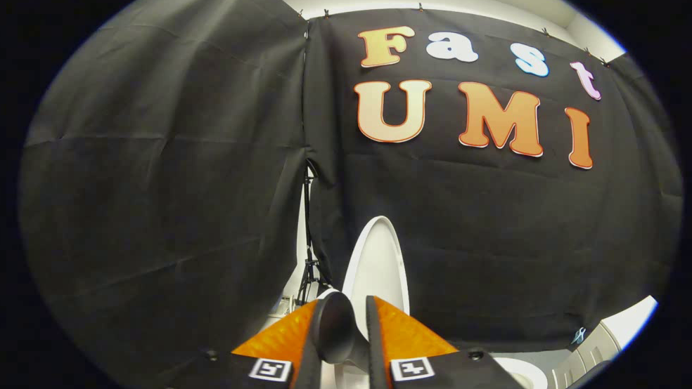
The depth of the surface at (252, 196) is 819 mm.
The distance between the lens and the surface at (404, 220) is 925 mm.
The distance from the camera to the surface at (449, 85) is 755 mm.
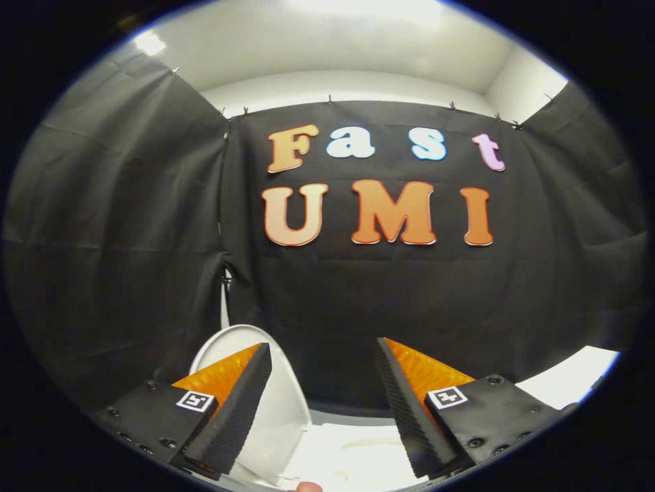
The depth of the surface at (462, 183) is 837 mm.
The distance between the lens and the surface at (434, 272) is 846 mm.
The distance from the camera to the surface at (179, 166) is 781 mm.
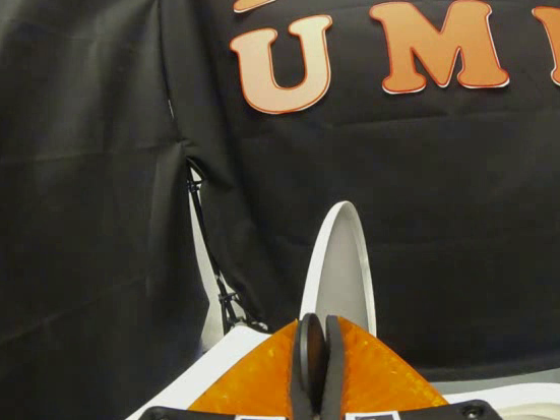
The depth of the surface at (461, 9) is 639 mm.
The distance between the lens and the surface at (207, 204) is 1209 mm.
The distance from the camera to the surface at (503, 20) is 603 mm.
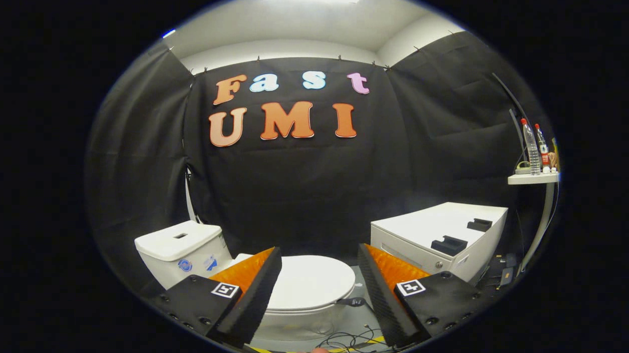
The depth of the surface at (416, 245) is 392 mm.
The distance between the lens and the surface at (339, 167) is 1131 mm.
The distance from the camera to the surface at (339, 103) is 1120 mm.
